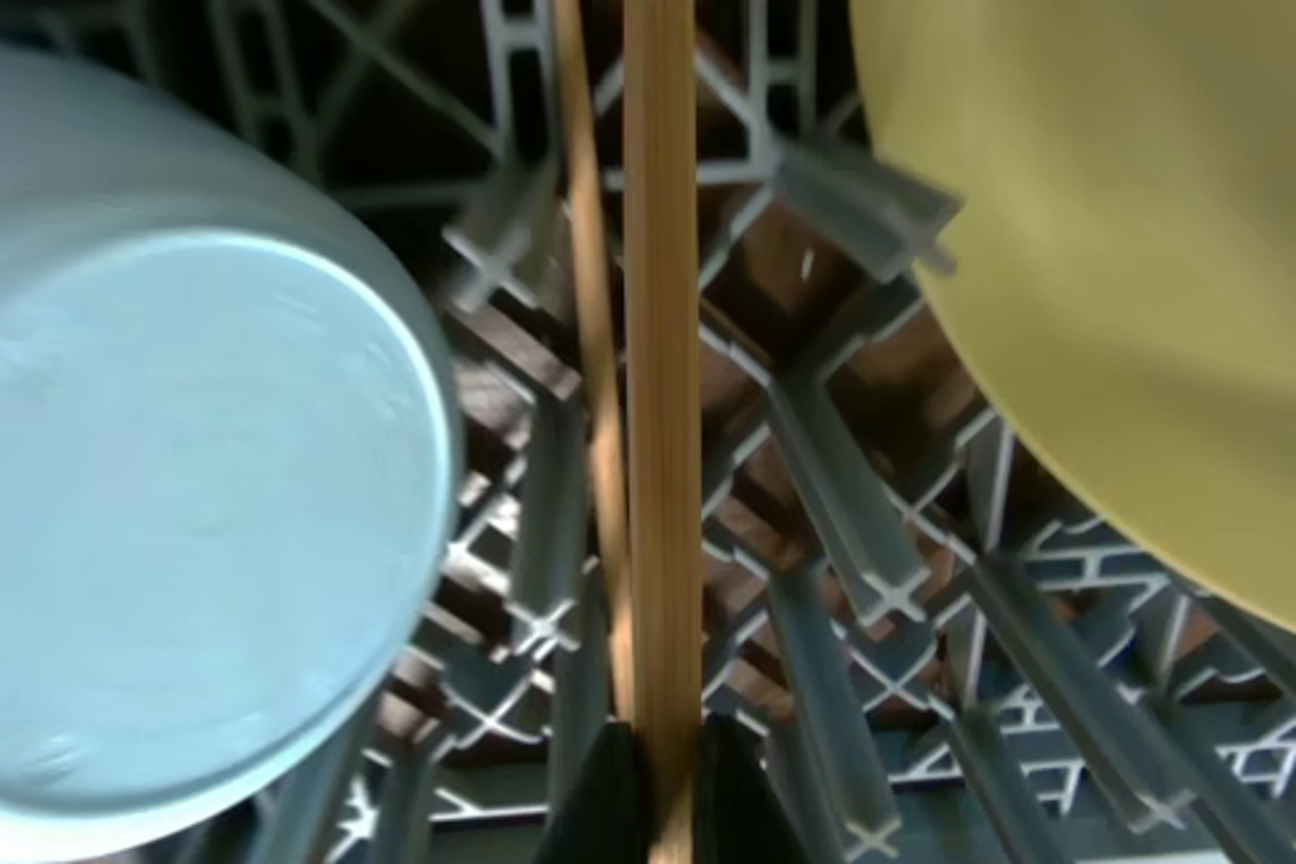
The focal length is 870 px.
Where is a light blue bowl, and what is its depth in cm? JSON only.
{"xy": [124, 508], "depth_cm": 10.6}
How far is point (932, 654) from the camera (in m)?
0.241
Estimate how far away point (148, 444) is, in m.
0.106
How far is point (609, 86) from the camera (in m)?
0.168
